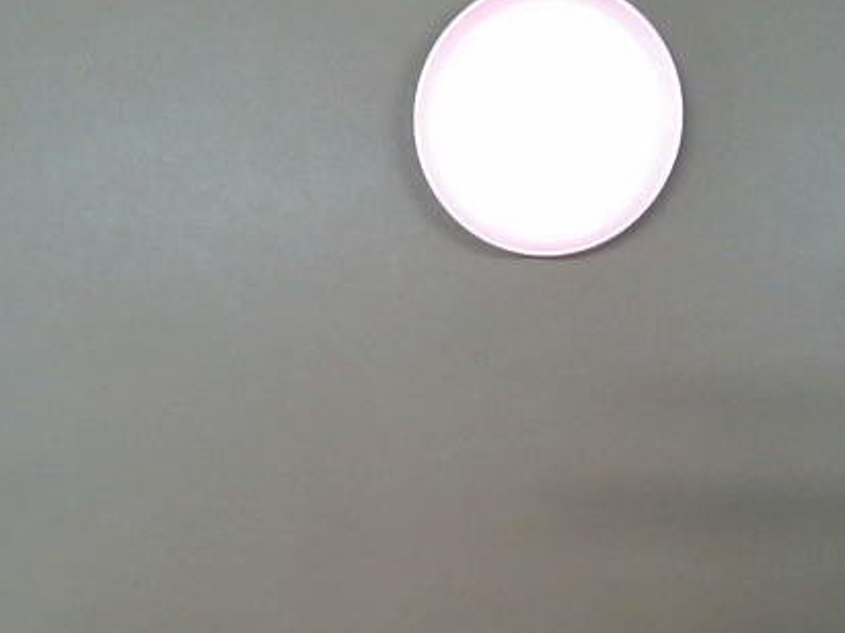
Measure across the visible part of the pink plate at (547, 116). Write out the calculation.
Actual span ≈ 19.9 cm
Opposite edges: (414, 117), (683, 117)
Apparent span = 683 − 414 = 269 px
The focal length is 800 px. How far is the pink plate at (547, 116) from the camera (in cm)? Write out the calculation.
Depth = focal length × actual span / apparent span = 800 × 19.9 / 269 = 59.2 cm
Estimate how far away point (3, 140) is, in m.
0.628
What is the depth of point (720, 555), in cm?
66.2
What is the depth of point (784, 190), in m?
0.613
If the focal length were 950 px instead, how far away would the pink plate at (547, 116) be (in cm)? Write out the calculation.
Depth = focal length × actual span / apparent span = 950 × 19.9 / 269 = 70.3 cm
